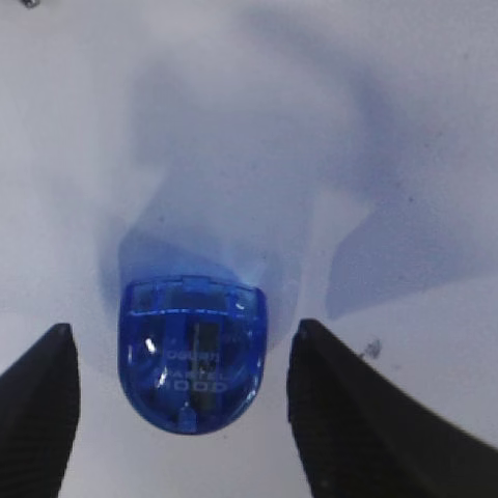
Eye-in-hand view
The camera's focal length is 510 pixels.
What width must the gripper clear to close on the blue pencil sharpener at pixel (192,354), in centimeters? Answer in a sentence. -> A grasp on the blue pencil sharpener at pixel (192,354) requires a jaw opening of about 3.6 cm.
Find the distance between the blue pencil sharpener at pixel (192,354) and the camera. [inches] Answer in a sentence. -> The camera is separated from the blue pencil sharpener at pixel (192,354) by 4.9 in.
